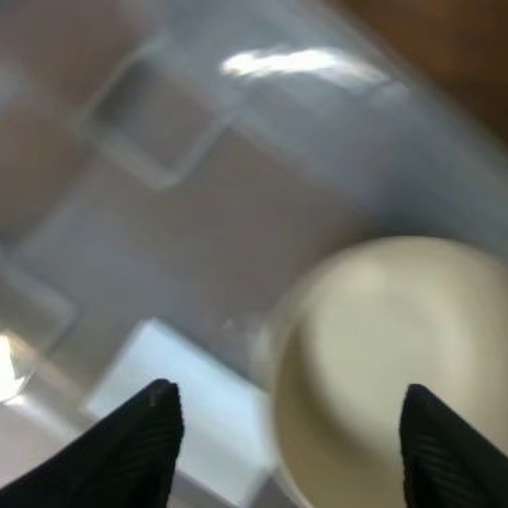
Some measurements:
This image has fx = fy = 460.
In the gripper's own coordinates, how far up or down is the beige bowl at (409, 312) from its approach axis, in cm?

Down: 10 centimeters

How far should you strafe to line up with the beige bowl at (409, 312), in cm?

Right: 8 centimeters

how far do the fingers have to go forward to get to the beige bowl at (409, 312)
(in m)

Around 0.20 meters

